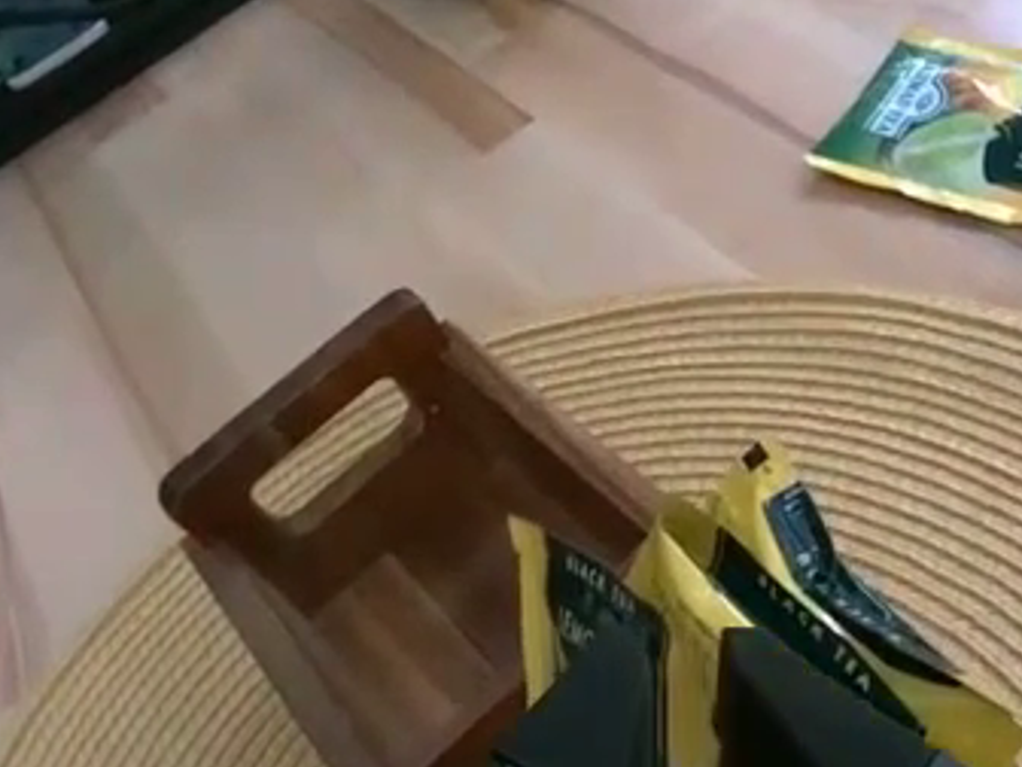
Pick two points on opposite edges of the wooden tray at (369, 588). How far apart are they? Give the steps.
Physical size ≈ 7.6 cm
Edges: (264, 668), (559, 419)
Size in pixels = √((559 - 264)² + (668 - 419)²) = 386 px
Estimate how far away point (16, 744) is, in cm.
26.4
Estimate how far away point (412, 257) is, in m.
0.324
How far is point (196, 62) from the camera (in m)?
0.441
